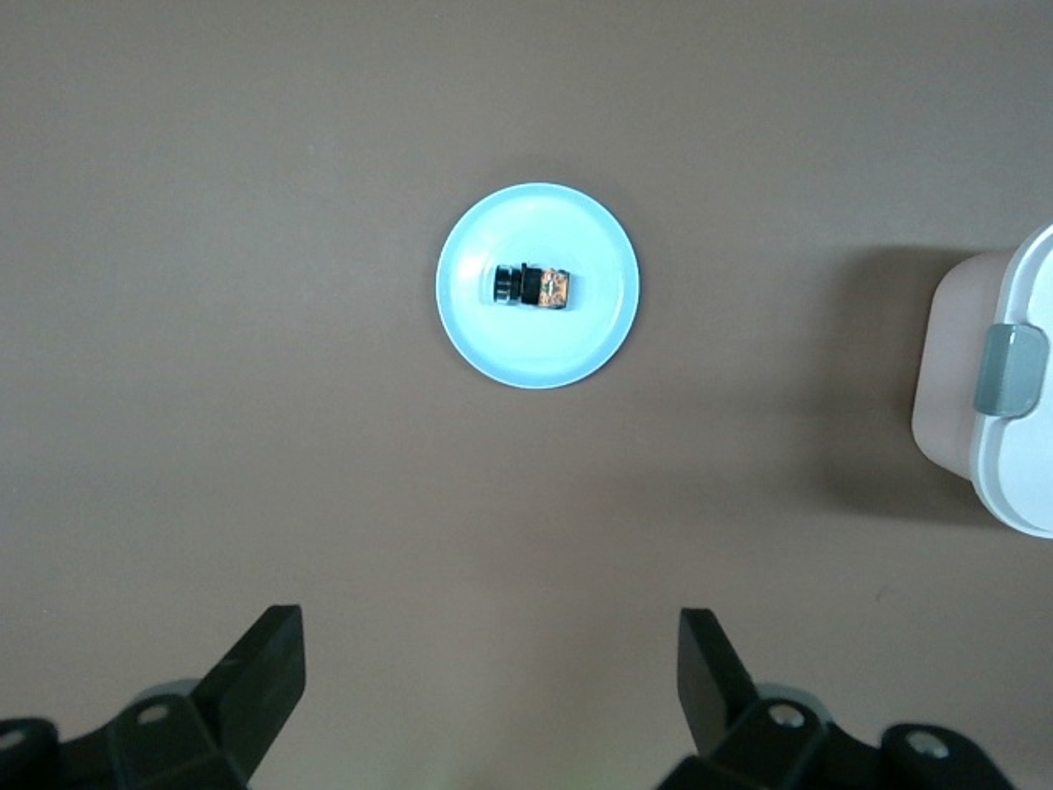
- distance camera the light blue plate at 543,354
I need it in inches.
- About 23.7in from the camera.
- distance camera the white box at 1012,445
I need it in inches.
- About 17.7in from the camera.
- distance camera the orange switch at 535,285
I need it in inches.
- About 22.3in from the camera.
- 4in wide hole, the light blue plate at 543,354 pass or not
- No.
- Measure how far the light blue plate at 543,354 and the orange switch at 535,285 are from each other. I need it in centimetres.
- About 7.0cm apart.
